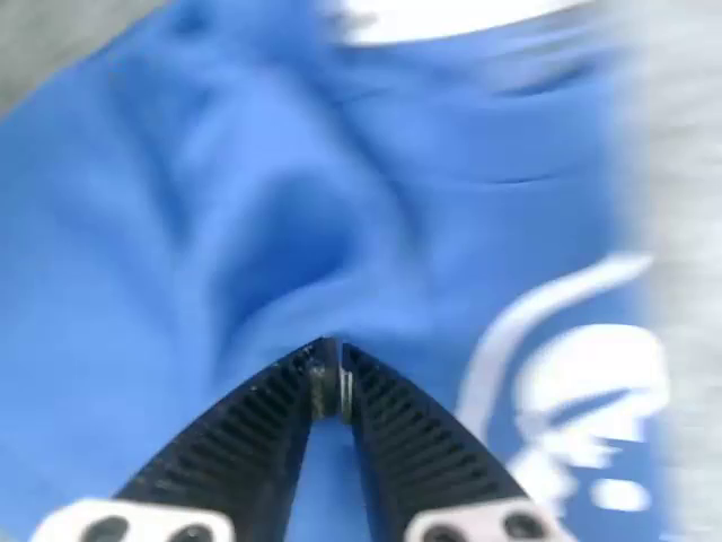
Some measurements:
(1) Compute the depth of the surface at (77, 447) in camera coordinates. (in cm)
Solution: 14.0cm
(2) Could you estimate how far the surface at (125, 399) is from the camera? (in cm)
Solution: 13.8cm
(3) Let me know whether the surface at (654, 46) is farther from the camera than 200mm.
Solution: nope
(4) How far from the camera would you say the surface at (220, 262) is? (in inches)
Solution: 5.0in
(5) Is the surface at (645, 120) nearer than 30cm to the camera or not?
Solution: yep
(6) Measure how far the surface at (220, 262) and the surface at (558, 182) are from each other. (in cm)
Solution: 9.4cm
